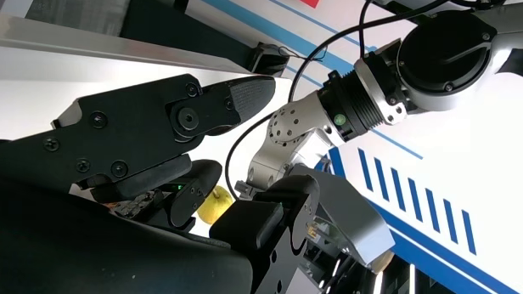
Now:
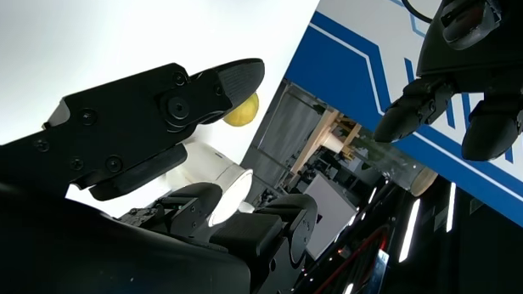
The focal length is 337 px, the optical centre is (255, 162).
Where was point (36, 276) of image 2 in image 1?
on the gripper
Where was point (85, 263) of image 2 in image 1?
on the gripper
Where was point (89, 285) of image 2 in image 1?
on the gripper
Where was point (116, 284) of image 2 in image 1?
on the gripper
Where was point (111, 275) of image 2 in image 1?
on the gripper
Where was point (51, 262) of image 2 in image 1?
on the gripper
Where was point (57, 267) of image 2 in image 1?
on the gripper
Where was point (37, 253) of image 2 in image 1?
on the gripper
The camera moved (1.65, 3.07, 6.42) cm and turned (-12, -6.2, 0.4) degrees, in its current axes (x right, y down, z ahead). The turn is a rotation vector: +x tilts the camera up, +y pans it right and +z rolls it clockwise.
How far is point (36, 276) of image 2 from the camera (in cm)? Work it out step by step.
In image 1: it moves with the camera, so can't triangulate
Depth ≈ 5.5 cm
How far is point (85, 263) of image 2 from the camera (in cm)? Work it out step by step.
In image 1: it moves with the camera, so can't triangulate
Depth ≈ 6.0 cm
